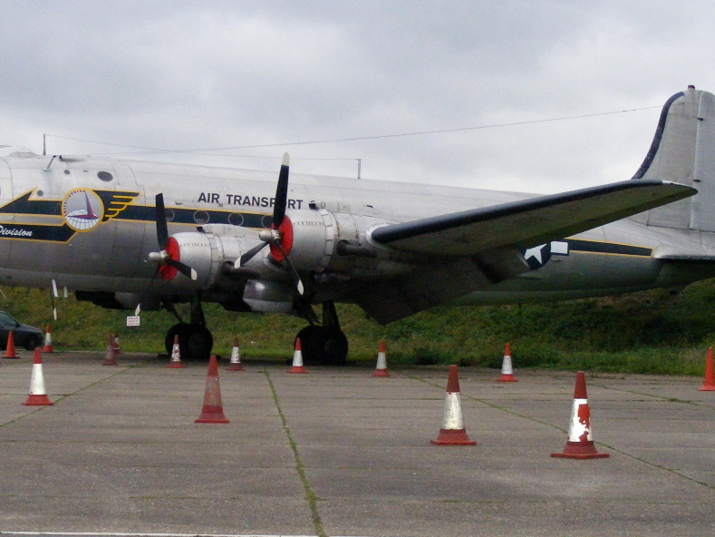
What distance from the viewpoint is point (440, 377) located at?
19.6 m

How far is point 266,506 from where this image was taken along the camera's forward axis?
6913 millimetres

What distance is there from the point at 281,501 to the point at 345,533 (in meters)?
1.08

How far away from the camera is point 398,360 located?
26.2 m

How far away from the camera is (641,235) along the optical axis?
26070mm

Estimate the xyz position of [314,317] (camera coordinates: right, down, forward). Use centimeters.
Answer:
(-96, 109, 2268)

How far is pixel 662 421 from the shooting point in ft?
40.3

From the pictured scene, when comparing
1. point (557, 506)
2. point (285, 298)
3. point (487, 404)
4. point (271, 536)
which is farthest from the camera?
point (285, 298)

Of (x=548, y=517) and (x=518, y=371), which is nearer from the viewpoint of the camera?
(x=548, y=517)

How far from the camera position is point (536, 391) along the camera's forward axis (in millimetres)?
16677

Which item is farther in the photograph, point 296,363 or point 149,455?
point 296,363

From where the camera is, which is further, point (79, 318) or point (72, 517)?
point (79, 318)

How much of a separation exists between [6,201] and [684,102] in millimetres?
17696

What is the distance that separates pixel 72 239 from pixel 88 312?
20.8 meters

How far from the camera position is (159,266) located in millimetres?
20810

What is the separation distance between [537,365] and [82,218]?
445 inches

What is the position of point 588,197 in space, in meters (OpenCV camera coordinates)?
(4.15, -1.28, 18.12)

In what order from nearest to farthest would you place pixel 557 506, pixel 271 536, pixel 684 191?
1. pixel 271 536
2. pixel 557 506
3. pixel 684 191

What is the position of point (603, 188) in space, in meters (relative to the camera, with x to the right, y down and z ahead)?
(4.32, -1.41, 17.65)

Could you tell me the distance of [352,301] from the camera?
2329 cm

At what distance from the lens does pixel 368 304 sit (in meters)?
23.1

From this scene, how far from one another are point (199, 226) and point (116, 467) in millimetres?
13360

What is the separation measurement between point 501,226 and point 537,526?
13.5m
